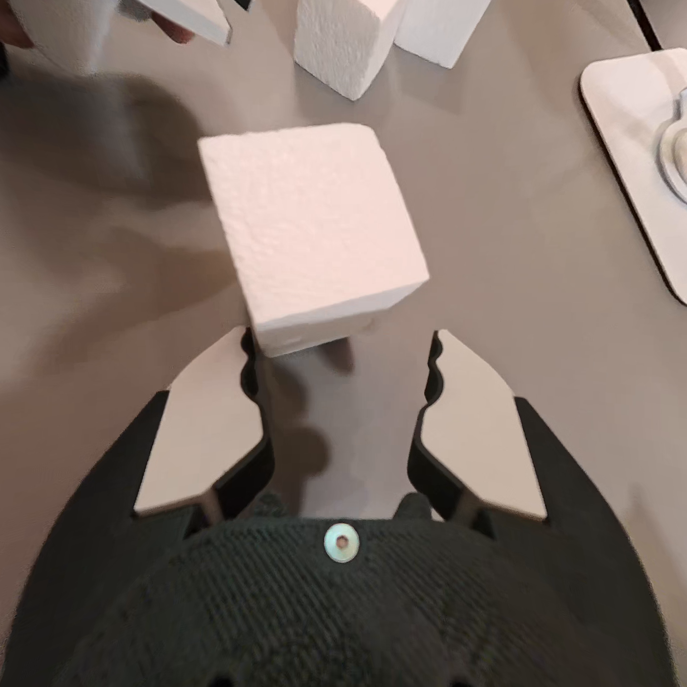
depth reading for the white foam cube near (316, 238): 73 millimetres
depth reading for the point at (378, 240): 77 millimetres
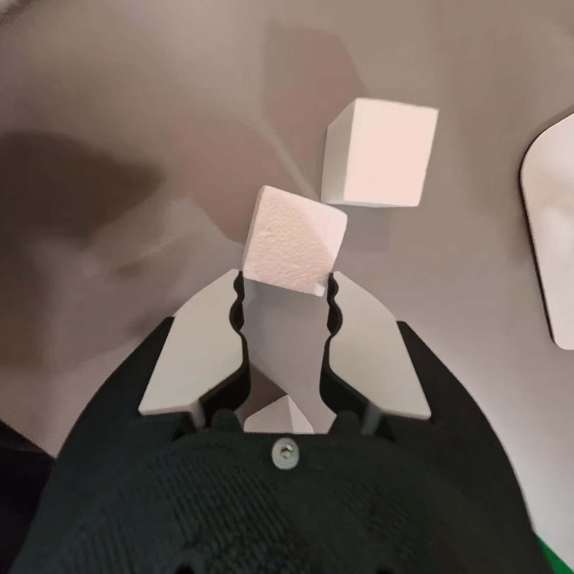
depth reading for the point at (69, 572): 36 millimetres
depth reading for the white foam cube near (295, 239): 132 millimetres
